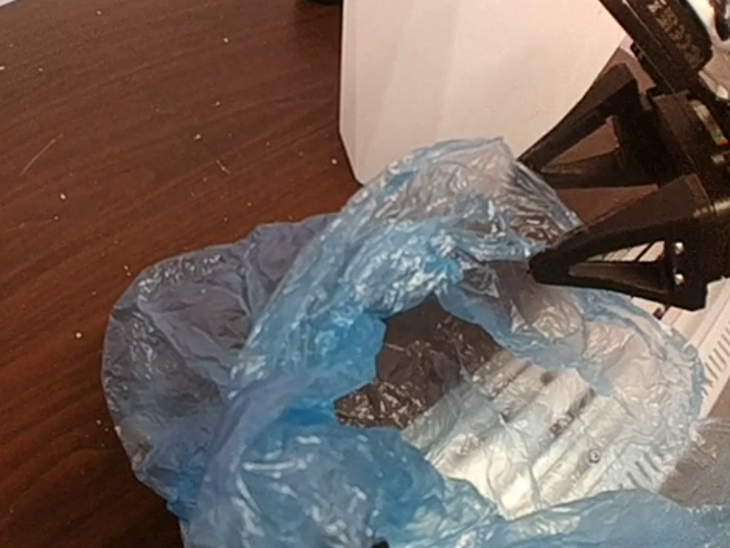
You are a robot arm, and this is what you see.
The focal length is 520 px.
If you stretched a string from the spot at pixel (25, 55) straight to the spot at pixel (319, 98), how long would it be? [inches] Tell me briefly. Answer: Estimated: 13.2 inches.
Tell me the distance from the viewpoint to the spot at pixel (176, 83). [inches] Tell me briefly. Answer: Looks like 17.8 inches.
Which one is more distant from the lens: the spot at pixel (192, 172) or the spot at pixel (25, 55)? Answer in a sentence. Answer: The spot at pixel (25, 55) is further.
Guess how far the spot at pixel (319, 98) is from the lens. [inches] Tell me briefly. Answer: Looks like 18.3 inches.
Checking: how far is the spot at pixel (31, 117) from my camera right now? [inches] Answer in a sentence. Answer: The spot at pixel (31, 117) sits about 15.8 inches away.
